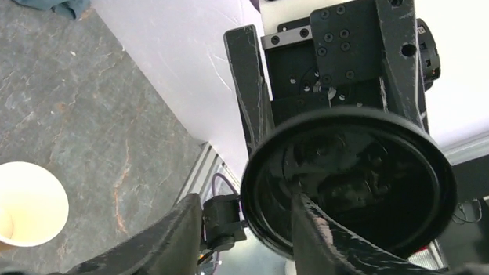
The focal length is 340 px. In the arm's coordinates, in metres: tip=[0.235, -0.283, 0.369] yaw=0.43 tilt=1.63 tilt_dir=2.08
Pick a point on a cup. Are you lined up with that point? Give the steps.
Cup: pixel (12, 215)
Where the gripper would land if lowered straight down: (244, 197)
Gap right in the image ≈ 0.002 m
Gap up in the image ≈ 0.124 m (measured parallel to the ground, though from here the point appears below the landing spot)
Image right, in the arm's axes = (cos(yaw), sin(yaw)) = (cos(0.43), sin(0.43)) = (0.909, 0.417)
Image up, in the arm's axes = (-sin(yaw), cos(yaw)) = (-0.417, 0.909)
Move = gap right · image right + gap up · image up = 0.002 · (0.909, 0.417) + 0.124 · (-0.417, 0.909) = (-0.050, 0.114) m
Goal = tip + move = (0.235, -0.283) + (-0.050, 0.114) = (0.185, -0.169) m
Distance to move = √((-0.050)² + 0.114²) = 0.124 m
Lined up (within 0.02 m)? 0.124 ≥ 0.02, so no
